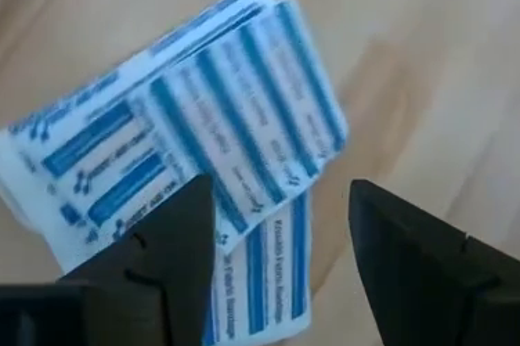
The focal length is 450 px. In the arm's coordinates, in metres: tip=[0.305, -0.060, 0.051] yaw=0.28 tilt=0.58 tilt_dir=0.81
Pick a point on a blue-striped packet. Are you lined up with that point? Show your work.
Blue-striped packet: pixel (260, 292)
Where the gripper would land: (223, 174)
Offset right in the image ≈ 0.017 m
Offset up in the image ≈ -0.045 m
Image right, in the arm's axes = (cos(yaw), sin(yaw)) = (cos(0.28), sin(0.28)) = (0.961, 0.276)
Image up, in the arm's axes = (-sin(yaw), cos(yaw)) = (-0.276, 0.961)
Move = offset right × image right + offset up × image up = 0.017 × (0.961, 0.276) + (-0.045) × (-0.276, 0.961) = (0.029, -0.039) m
Target = tip + move = (0.305, -0.060) + (0.029, -0.039) = (0.334, -0.099) m
Distance to move = √(0.029² + (-0.039)²) = 0.049 m
Lined up (within 0.02 m)? 0.049 ≥ 0.02, so no
